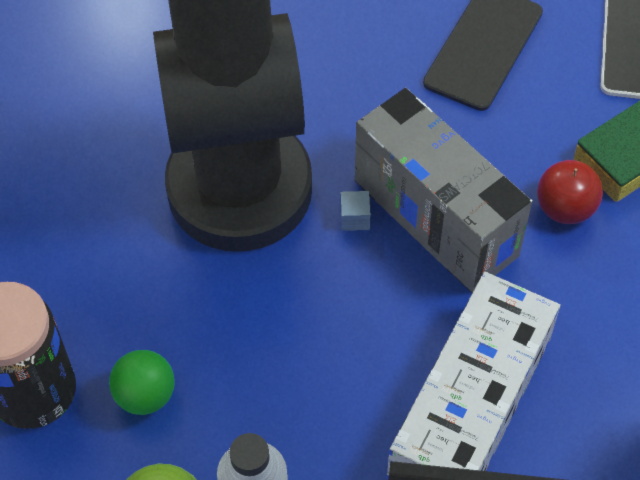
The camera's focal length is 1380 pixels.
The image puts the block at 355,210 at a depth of 4 feet.
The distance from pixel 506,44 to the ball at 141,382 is 2 feet.
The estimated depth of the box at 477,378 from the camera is 4 feet.
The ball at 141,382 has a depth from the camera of 4 feet.
